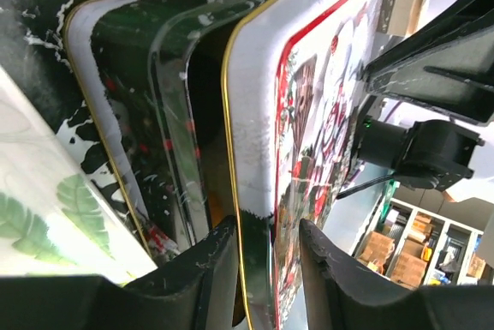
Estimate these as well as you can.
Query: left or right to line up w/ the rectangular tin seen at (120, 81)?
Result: left
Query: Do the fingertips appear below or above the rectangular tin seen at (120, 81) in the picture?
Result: below
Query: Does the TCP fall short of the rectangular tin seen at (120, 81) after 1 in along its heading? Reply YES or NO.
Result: NO
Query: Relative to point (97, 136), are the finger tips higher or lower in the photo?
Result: lower
